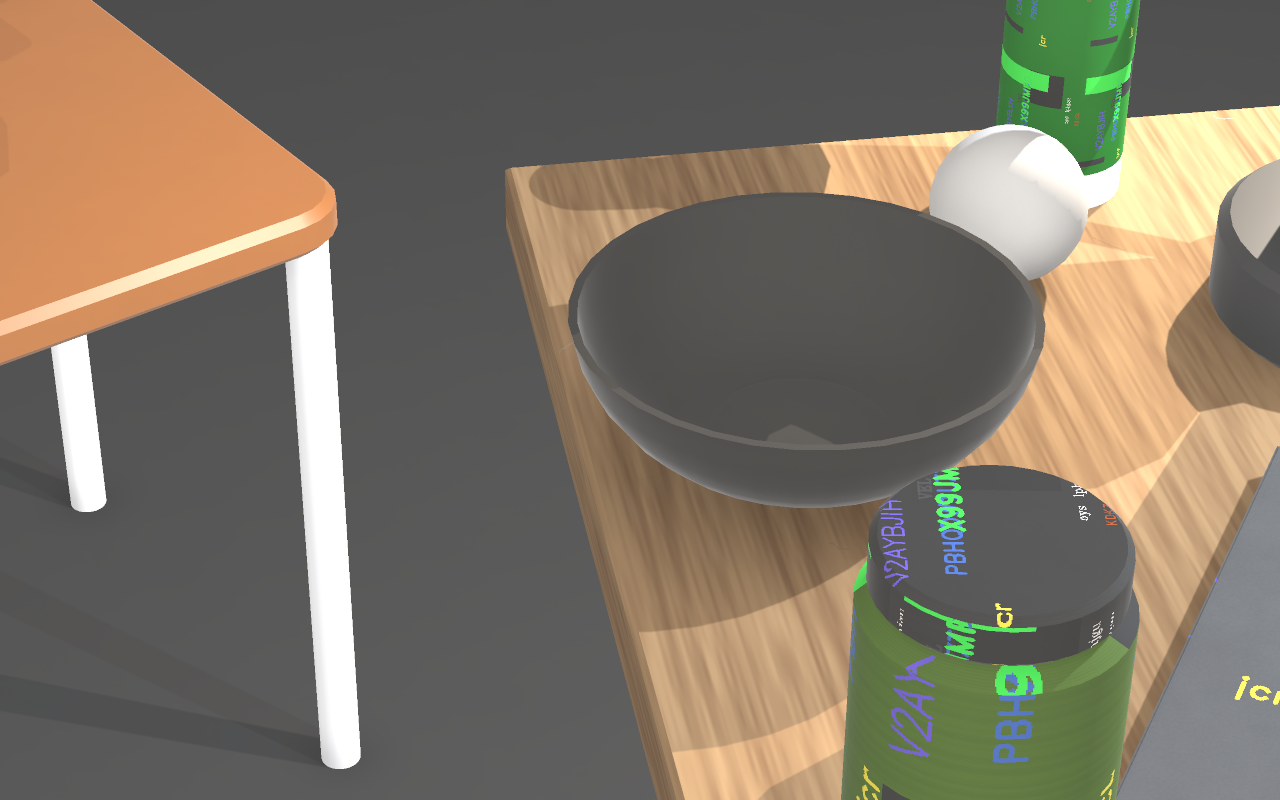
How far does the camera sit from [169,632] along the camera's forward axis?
86.53 inches

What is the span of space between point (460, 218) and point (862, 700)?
2.016 metres

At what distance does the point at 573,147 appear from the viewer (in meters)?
2.813

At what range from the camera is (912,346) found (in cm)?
99.4

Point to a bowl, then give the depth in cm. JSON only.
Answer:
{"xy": [805, 344], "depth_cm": 100.5}

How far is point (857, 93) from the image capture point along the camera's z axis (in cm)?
290.7

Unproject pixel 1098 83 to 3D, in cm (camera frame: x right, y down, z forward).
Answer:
(16.8, -11.6, 106.7)

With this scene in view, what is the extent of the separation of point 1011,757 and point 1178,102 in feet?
7.477

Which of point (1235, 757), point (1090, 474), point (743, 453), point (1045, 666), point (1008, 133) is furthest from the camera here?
point (1008, 133)

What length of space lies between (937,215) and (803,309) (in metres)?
0.065

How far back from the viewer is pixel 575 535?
7.550 ft

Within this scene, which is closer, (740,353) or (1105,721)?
(1105,721)

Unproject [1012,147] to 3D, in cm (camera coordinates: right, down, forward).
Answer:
(13.1, -8.9, 102.3)

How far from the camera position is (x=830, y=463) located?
885 millimetres

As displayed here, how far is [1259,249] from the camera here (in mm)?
1007

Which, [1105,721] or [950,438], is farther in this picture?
[950,438]

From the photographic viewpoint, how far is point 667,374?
984 mm

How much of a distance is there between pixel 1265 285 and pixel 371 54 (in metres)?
2.057
